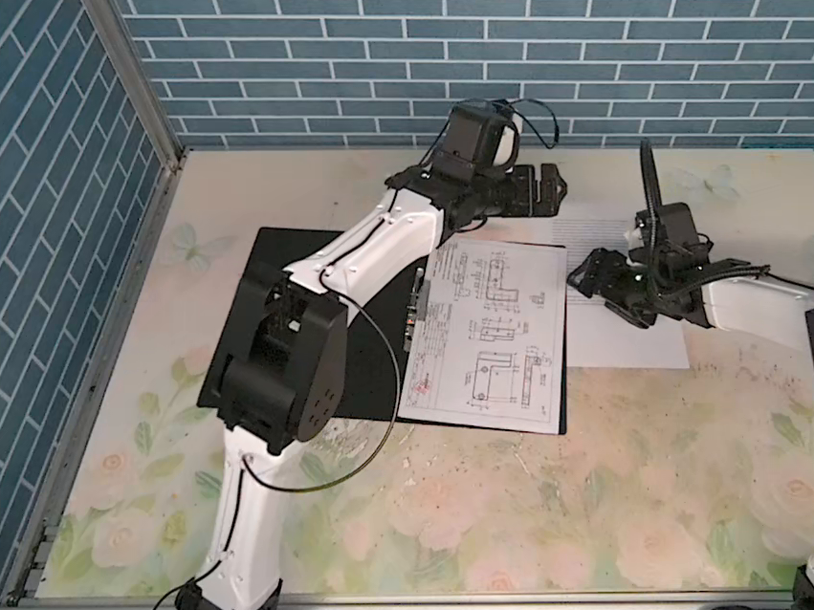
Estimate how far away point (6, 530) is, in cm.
84.2
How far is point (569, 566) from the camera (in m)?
0.815
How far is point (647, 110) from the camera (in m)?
1.219
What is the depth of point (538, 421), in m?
0.927
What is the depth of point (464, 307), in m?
1.035
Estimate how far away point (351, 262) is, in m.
0.607
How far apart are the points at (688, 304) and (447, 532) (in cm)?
39.3
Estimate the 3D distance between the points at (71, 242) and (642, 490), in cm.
83.3
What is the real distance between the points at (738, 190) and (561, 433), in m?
0.535
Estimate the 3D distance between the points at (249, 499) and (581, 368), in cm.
49.7
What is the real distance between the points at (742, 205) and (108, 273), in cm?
101.5
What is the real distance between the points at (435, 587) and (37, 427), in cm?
55.0
